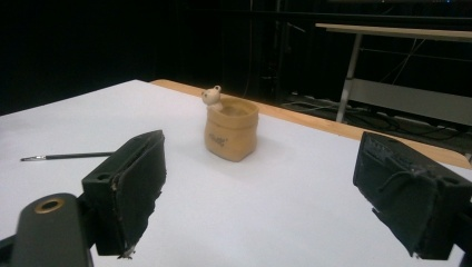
Confirm or deny: the small tan pot is wider than 20cm.
Options: Yes | No
No
How much distance separates the camera from the small tan pot?
Options: 237.9cm | 64.5cm | 123.9cm | 33.6cm
33.6cm
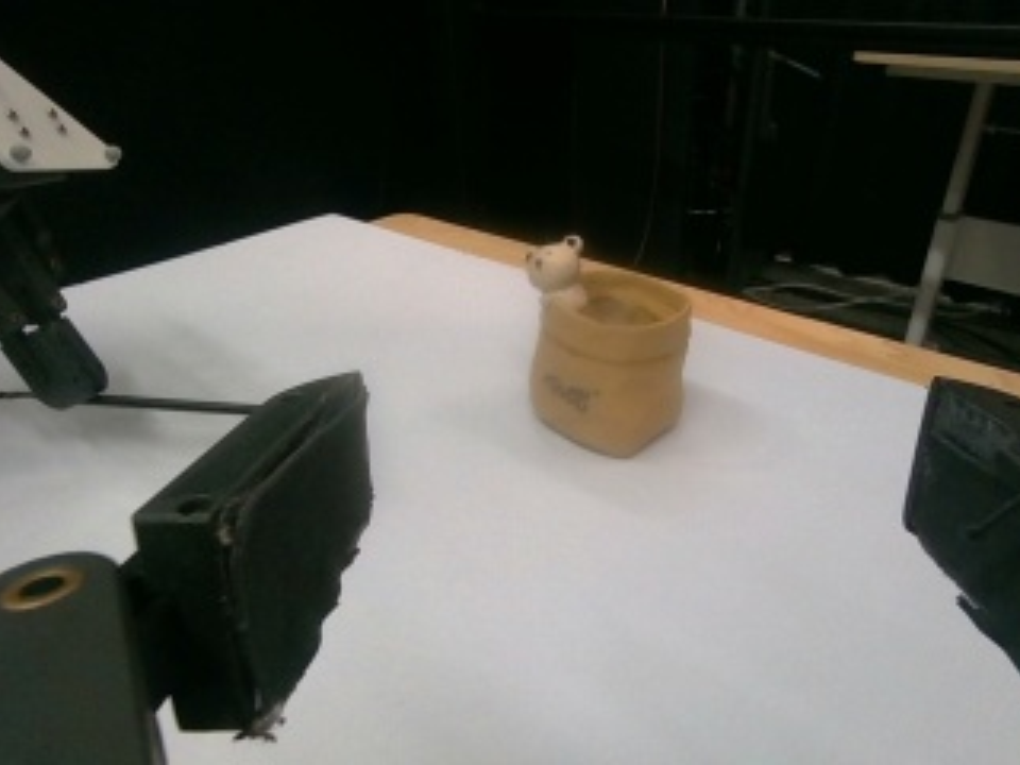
How much distance separates the camera from the pale toy bear?
Options: 34.1cm | 10.9cm | 60.4cm | 19.3cm
34.1cm
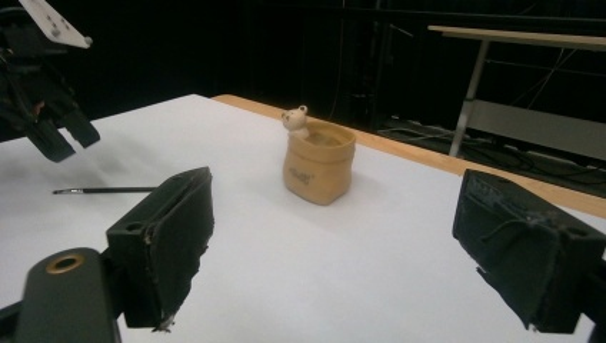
How much distance separates the camera from the small tan pot?
Options: 20.8cm | 34.2cm
34.2cm
